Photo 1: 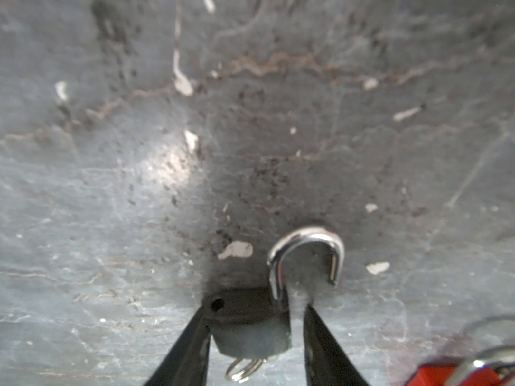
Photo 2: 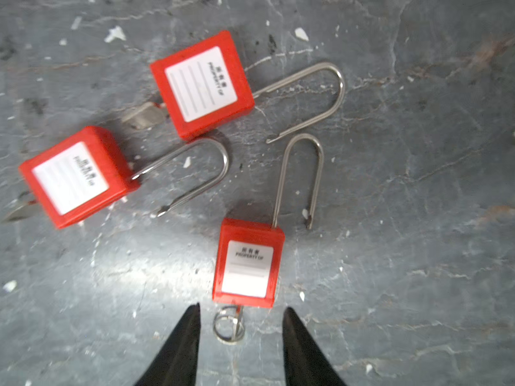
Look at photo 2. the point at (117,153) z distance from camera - 4.9 inches
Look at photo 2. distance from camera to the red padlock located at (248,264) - 5.2 inches
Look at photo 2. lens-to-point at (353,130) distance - 5.8 inches
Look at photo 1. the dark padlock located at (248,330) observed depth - 3.1 inches
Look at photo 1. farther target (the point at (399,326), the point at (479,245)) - the point at (399,326)
